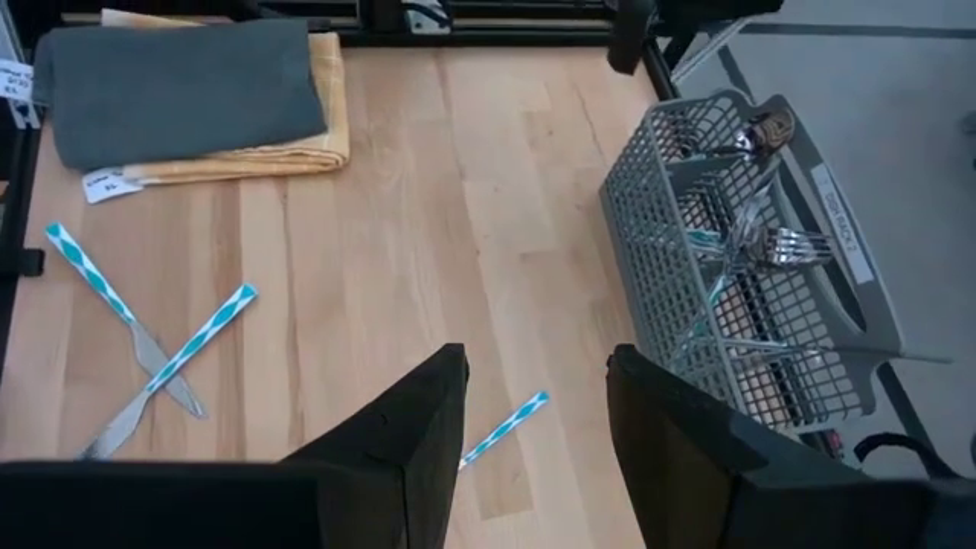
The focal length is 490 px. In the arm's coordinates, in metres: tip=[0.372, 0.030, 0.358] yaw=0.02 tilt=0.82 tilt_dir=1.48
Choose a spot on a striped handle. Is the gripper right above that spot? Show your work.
Striped handle: at (540, 398)
Where the gripper would land: (450, 479)
Offset right in the image ≈ 0.083 m
Offset up in the image ≈ 0.073 m
Image right, in the arm's axes = (cos(yaw), sin(yaw)) = (cos(0.02), sin(0.02)) = (1.000, 0.020)
Image up, in the arm's axes = (-sin(yaw), cos(yaw)) = (-0.020, 1.000)
Move = offset right × image right + offset up × image up = 0.083 × (1.000, 0.020) + 0.073 × (-0.020, 1.000) = (0.082, 0.075) m
Target = tip + move = (0.372, 0.030) + (0.082, 0.075) = (0.454, 0.105) m
Length of the move = √(0.082² + 0.075²) = 0.111 m
Lined up (within 0.02 m)? 0.111 ≥ 0.02, so no
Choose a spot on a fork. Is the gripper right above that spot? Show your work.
Fork: at (124, 424)
Where the gripper would land: (450, 479)
Offset right in the image ≈ -0.273 m
Offset up in the image ≈ 0.035 m
Image right, in the arm's axes = (cos(yaw), sin(yaw)) = (cos(0.02), sin(0.02)) = (1.000, 0.020)
Image up, in the arm's axes = (-sin(yaw), cos(yaw)) = (-0.020, 1.000)
Move = offset right × image right + offset up × image up = -0.273 × (1.000, 0.020) + 0.035 × (-0.020, 1.000) = (-0.274, 0.030) m
Target = tip + move = (0.372, 0.030) + (-0.274, 0.030) = (0.098, 0.060) m
Length of the move = √((-0.274)² + 0.030²) = 0.276 m
Lined up (within 0.02 m)? 0.276 ≥ 0.02, so no
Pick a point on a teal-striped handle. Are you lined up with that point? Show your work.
Teal-striped handle: at (246, 295)
Where the gripper would land: (450, 479)
Offset right in the image ≈ -0.200 m
Offset up in the image ≈ 0.157 m
Image right, in the arm's axes = (cos(yaw), sin(yaw)) = (cos(0.02), sin(0.02)) = (1.000, 0.020)
Image up, in the arm's axes = (-sin(yaw), cos(yaw)) = (-0.020, 1.000)
Move = offset right × image right + offset up × image up = -0.200 × (1.000, 0.020) + 0.157 × (-0.020, 1.000) = (-0.203, 0.153) m
Target = tip + move = (0.372, 0.030) + (-0.203, 0.153) = (0.169, 0.183) m
Length of the move = √((-0.203)² + 0.153²) = 0.254 m
Lined up (within 0.02 m)? 0.254 ≥ 0.02, so no
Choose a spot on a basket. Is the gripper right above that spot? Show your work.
Basket: at (815, 391)
Where the gripper would land: (450, 479)
Offset right in the image ≈ 0.300 m
Offset up in the image ≈ 0.065 m
Image right, in the arm's axes = (cos(yaw), sin(yaw)) = (cos(0.02), sin(0.02)) = (1.000, 0.020)
Image up, in the arm's axes = (-sin(yaw), cos(yaw)) = (-0.020, 1.000)
Move = offset right × image right + offset up × image up = 0.300 × (1.000, 0.020) + 0.065 × (-0.020, 1.000) = (0.299, 0.071) m
Target = tip + move = (0.372, 0.030) + (0.299, 0.071) = (0.671, 0.101) m
Length of the move = √(0.299² + 0.071²) = 0.307 m
Lined up (within 0.02 m)? 0.307 ≥ 0.02, so no
